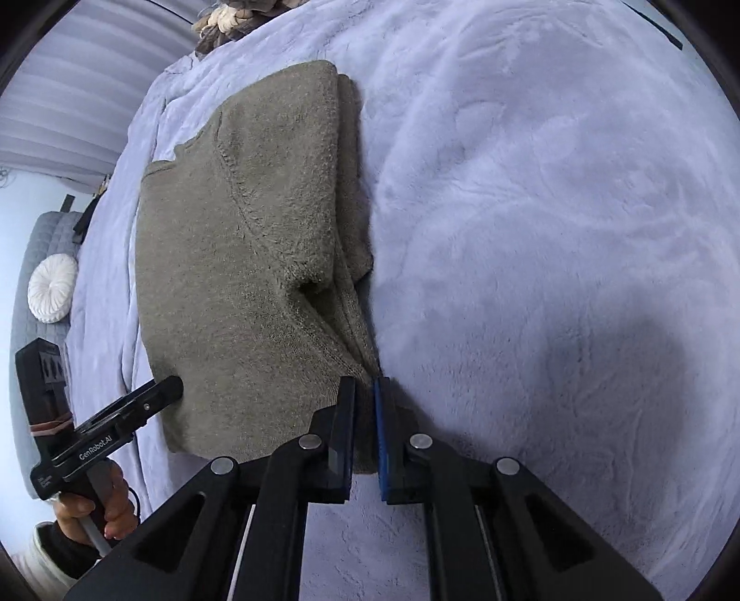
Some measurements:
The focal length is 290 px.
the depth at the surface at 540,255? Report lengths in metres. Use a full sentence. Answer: Relative to the camera, the surface at 540,255 sits at a depth of 0.080 m.
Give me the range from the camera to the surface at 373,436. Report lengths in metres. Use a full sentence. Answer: The surface at 373,436 appears at a camera distance of 0.109 m.
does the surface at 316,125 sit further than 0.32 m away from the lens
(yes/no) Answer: No.
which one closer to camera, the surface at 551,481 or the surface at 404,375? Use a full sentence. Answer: From the camera's viewpoint, the closer of the surface at 551,481 and the surface at 404,375 is the surface at 551,481.
